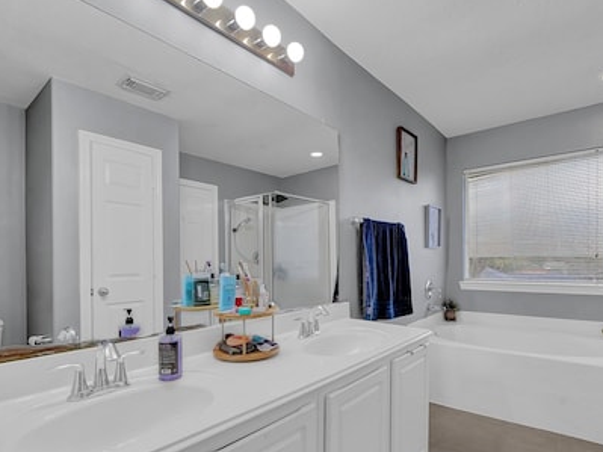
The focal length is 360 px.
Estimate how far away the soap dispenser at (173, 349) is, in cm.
107.0
